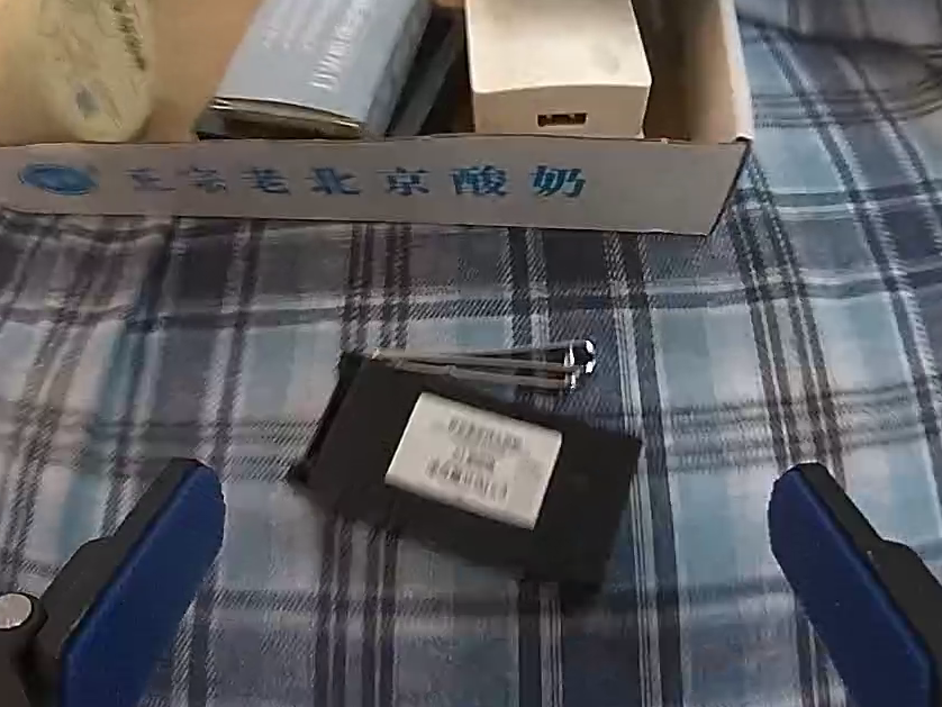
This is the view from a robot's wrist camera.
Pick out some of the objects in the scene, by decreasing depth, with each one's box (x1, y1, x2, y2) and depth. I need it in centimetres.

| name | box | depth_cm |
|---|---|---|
| metal tweezers | [368, 339, 597, 393] | 15.5 |
| black box | [289, 354, 641, 593] | 13.2 |

